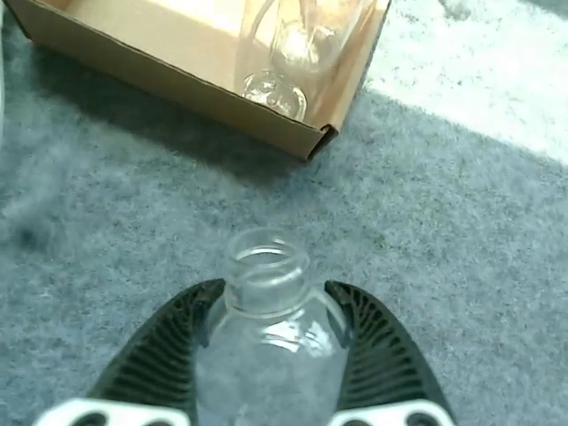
- If you measured from the camera, would point (509, 180) or point (53, 293) be closer?
- point (53, 293)
- Can you measure point (509, 180) to point (543, 248) in cm? Round it.
- 4 centimeters
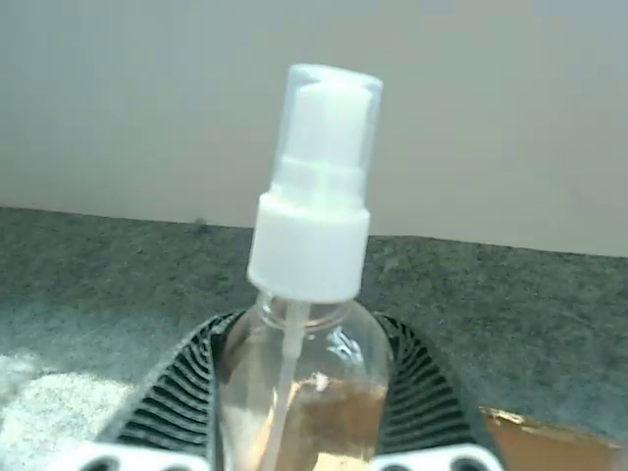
- If you measured from the camera, would point (561, 223) or point (461, 19) be closer?
- point (461, 19)
- Can you measure point (444, 76) to point (5, 250) in cm? Round it.
- 35 centimeters
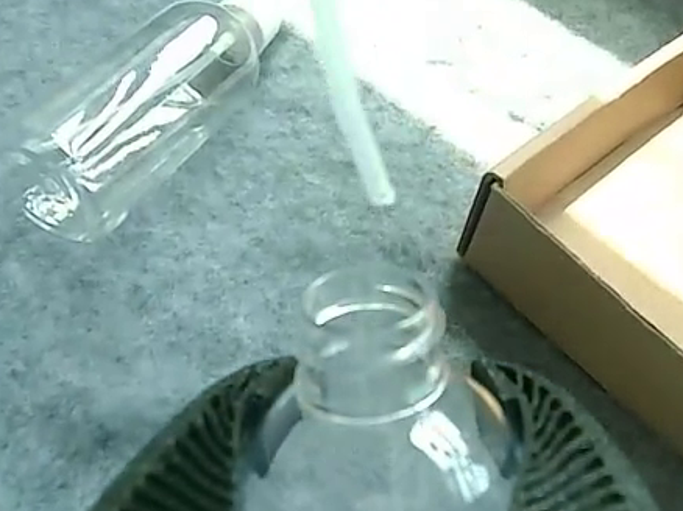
- If you measured from the camera, would point (476, 304) or the dip tube at (342, 95) be closer?
- point (476, 304)
- Can you measure point (219, 443) to the dip tube at (342, 95) in cm? Round it.
- 20 centimeters
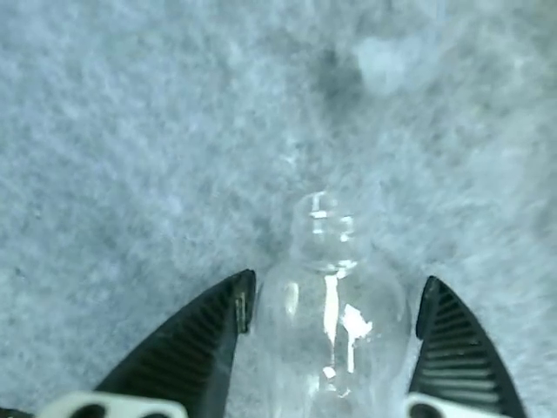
- Can you measure point (509, 39) to point (327, 20) in cm? Round it.
- 4 centimeters
